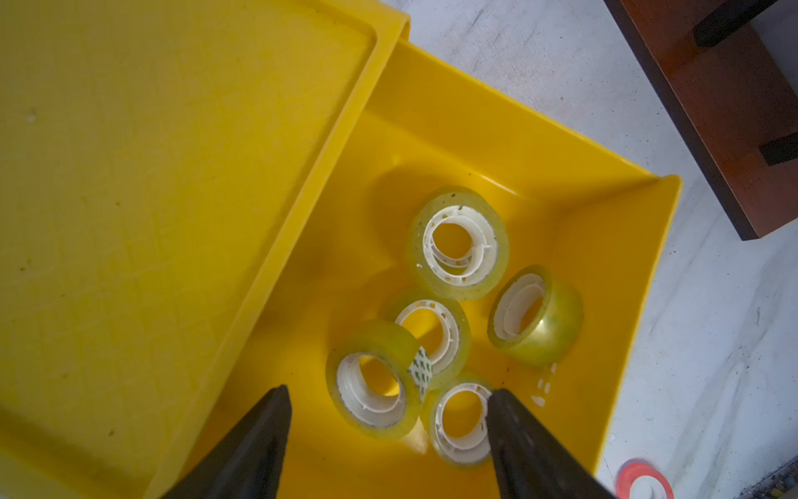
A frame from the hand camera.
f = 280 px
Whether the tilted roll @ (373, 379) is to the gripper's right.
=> nope
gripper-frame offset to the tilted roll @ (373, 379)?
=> left by 0.4 in, down by 1.6 in, forward by 1.7 in
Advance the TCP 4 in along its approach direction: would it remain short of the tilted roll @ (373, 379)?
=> nope
